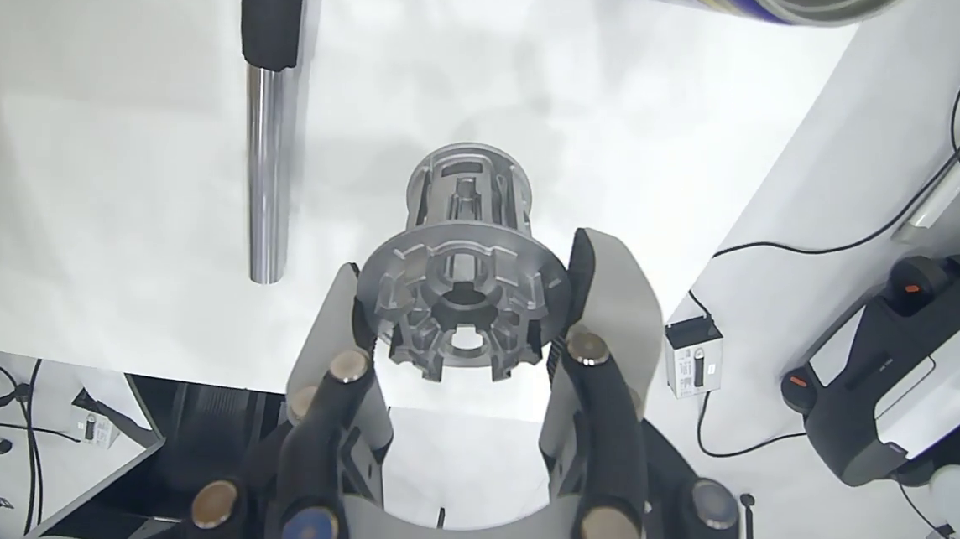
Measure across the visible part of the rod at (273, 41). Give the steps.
Actual size: about 1.7 cm
Edge pixels: (244, 39), (297, 43)
Size in pixels = sqrt((297 - 244)^2 + (43 - 39)^2) = 53 px
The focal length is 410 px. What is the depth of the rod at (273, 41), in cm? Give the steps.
Depth = focal length * actual size / size in pixels = 410 * 1.7 / 53 = 13.2 cm
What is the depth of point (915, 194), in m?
0.900
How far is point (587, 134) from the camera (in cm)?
17.2
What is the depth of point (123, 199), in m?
0.182
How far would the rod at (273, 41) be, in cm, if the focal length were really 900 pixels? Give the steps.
Depth = focal length * actual size / size in pixels = 900 * 1.7 / 53 = 28.9 cm
